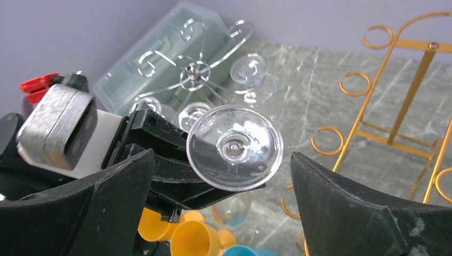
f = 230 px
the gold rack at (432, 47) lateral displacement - 24 centimeters to the right
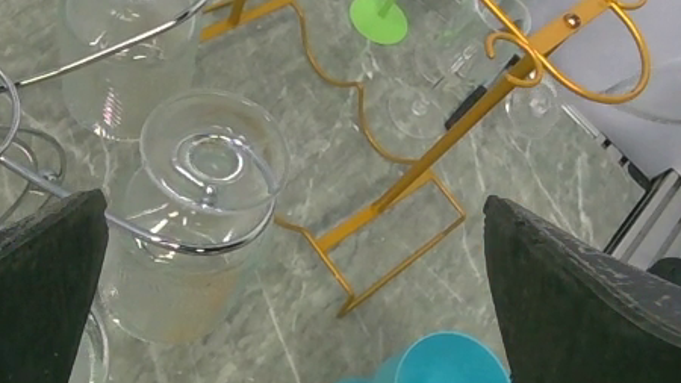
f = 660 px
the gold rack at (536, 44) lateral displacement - 12 centimeters to the right
